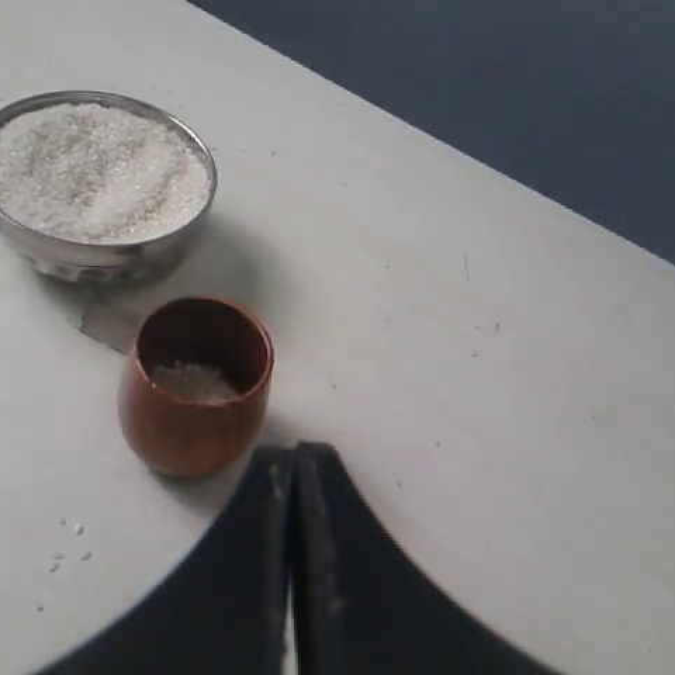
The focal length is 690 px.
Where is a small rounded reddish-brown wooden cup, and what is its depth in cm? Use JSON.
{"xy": [187, 439], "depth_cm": 31.8}
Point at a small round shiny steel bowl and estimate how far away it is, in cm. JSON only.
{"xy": [69, 260], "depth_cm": 37.3}
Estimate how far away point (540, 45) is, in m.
0.743
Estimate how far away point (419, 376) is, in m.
0.449
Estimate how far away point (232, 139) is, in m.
0.561
